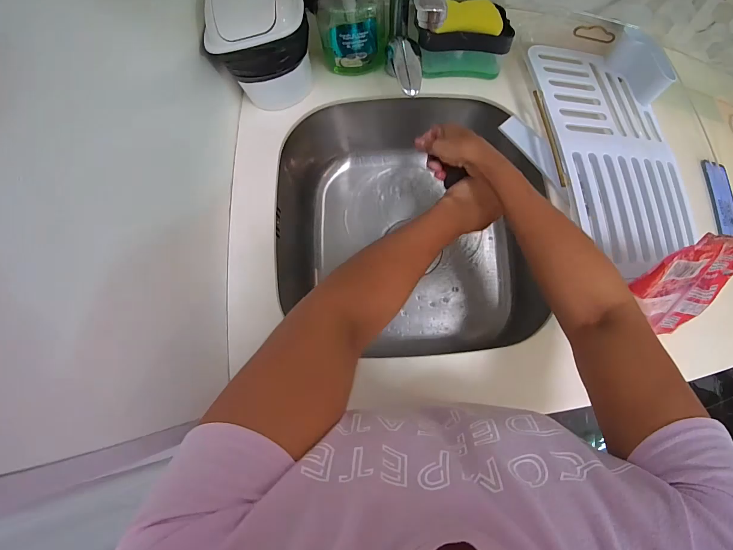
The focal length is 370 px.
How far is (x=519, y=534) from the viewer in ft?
0.435

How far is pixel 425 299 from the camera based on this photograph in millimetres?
659

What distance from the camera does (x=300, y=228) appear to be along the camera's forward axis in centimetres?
65.6

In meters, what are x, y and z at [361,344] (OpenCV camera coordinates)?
(-0.005, 0.058, 0.309)

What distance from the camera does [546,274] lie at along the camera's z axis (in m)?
0.319

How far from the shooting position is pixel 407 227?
0.380 meters

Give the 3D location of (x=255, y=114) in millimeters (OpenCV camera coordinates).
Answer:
(-172, -252, 520)

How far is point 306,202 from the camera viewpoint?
0.655m

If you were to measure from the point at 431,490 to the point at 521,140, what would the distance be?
0.474m

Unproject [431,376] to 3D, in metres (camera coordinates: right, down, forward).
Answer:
(0.079, 0.121, 0.429)

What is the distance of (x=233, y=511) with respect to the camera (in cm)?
14.2

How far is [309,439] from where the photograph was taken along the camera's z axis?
0.697ft

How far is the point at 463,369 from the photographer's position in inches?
16.86
